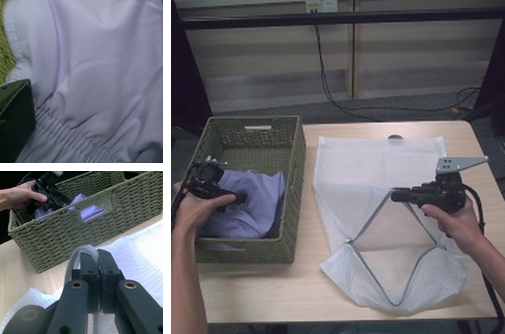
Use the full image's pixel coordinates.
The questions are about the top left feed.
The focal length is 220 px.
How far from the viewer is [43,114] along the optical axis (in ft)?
0.405

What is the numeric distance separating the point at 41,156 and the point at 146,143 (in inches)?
2.17

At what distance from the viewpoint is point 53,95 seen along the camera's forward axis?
0.123 meters

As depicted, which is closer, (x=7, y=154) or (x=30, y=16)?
(x=7, y=154)

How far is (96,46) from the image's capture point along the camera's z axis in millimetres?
112

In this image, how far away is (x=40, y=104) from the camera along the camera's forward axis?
0.408 ft

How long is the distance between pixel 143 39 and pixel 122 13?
19 millimetres

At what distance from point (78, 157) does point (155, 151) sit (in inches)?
1.61

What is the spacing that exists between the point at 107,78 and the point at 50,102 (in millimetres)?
34

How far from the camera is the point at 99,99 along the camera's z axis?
11.7 centimetres

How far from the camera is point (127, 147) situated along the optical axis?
118mm

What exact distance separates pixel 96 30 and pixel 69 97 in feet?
0.122

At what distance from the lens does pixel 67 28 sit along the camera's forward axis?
0.378 feet

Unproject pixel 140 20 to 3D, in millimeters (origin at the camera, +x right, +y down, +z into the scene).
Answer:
(32, -33, 115)

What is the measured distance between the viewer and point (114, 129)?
0.393 feet

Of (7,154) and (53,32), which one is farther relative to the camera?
(53,32)

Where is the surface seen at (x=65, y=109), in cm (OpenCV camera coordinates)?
(-0.8, 1.5, 11.9)

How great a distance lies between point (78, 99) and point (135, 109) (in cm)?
3.3

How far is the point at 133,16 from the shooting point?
11.3cm

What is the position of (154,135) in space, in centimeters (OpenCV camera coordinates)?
(3.9, 2.8, 11.2)

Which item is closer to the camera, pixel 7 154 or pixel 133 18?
pixel 7 154
